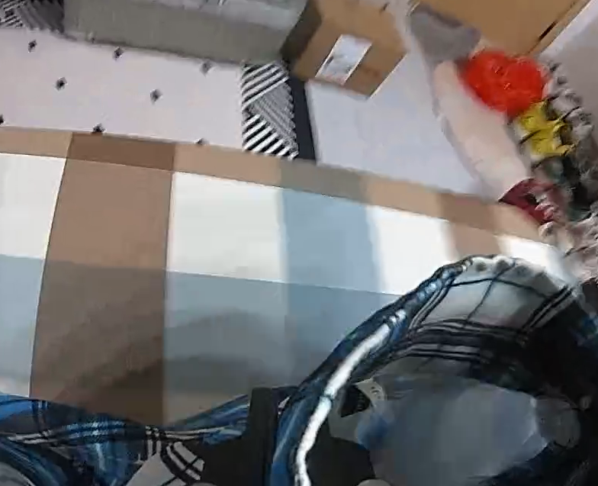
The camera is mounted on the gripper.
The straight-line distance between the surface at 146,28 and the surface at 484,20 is 148.6cm.
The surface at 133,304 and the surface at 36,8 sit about 102.8cm from each other.
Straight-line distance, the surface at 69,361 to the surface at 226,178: 13.9cm.
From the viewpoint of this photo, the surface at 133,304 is 21.4cm away.
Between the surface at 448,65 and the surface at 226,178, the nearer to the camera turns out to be the surface at 226,178.
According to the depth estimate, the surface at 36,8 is 87.7cm from the camera.
